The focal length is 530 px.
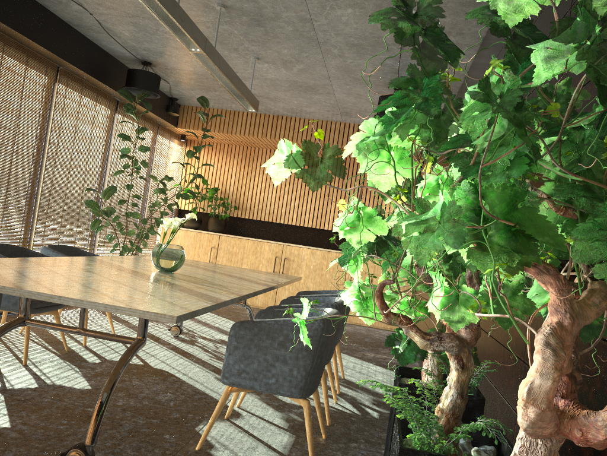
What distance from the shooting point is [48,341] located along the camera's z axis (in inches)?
208

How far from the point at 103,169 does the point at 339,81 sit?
3.72 m

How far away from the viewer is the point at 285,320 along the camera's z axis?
3.20m

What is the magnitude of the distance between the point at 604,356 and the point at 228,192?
31.0 feet

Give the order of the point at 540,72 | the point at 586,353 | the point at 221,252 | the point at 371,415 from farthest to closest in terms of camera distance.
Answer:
the point at 221,252 → the point at 371,415 → the point at 586,353 → the point at 540,72

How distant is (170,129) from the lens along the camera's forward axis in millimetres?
9860

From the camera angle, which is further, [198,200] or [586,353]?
[198,200]

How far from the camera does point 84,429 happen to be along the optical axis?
10.9 ft

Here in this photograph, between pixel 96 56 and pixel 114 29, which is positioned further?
pixel 96 56

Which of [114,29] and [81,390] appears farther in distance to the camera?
[114,29]

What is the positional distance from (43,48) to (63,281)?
12.7ft

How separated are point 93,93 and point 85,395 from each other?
4.78m

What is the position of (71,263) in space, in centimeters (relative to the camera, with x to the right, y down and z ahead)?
(-183, 28, 414)

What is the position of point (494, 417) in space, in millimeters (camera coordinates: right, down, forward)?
(943, 937, 2602)

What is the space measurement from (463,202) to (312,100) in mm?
7458

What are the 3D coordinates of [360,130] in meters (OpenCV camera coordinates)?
(0.98, -1.68, 9.08)

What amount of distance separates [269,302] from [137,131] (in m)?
3.94

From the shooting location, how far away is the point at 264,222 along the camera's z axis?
10.6 m

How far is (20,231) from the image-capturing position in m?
6.23

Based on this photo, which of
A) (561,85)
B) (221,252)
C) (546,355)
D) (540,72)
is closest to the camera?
(540,72)

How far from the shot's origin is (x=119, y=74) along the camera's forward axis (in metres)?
7.44

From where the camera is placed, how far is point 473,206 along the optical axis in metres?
0.80

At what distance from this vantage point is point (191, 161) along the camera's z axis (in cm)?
1075
